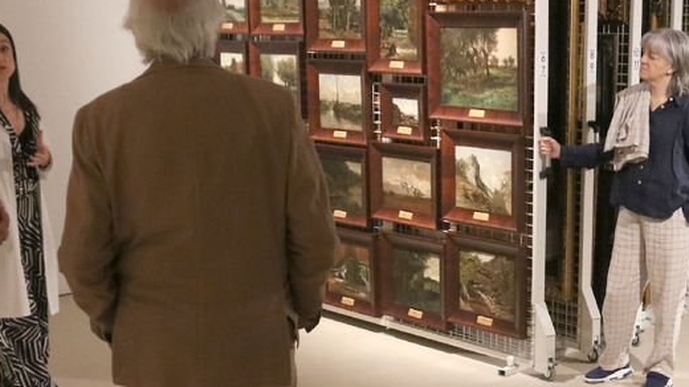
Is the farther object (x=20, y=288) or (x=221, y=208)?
(x=20, y=288)

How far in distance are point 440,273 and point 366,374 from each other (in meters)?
0.73

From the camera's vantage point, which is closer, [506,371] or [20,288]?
[20,288]

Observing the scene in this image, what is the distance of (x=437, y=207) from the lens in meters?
6.34

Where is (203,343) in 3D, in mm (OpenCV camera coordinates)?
(-331, 355, 2702)

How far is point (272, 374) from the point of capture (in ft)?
9.06

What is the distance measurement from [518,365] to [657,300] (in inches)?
33.7

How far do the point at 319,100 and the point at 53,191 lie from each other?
2.14 metres

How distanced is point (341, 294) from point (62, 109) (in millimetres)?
2384

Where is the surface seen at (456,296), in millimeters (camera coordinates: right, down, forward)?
(625, 572, 6320)

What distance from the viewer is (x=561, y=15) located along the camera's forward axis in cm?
596

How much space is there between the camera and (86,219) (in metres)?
2.70

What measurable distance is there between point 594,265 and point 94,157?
4.16 metres

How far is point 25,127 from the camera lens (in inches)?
194

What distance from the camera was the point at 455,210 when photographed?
6.25 m

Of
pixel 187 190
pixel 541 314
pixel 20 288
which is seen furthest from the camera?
pixel 541 314

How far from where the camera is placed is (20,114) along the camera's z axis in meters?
4.92

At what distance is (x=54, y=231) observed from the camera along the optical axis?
800 centimetres

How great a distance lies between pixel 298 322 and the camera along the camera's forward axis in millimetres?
2926

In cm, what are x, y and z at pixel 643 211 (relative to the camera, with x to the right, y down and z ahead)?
(145, 9, 549)

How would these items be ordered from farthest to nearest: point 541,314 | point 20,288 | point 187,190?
1. point 541,314
2. point 20,288
3. point 187,190

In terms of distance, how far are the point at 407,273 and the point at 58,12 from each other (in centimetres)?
306

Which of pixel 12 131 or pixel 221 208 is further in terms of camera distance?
pixel 12 131
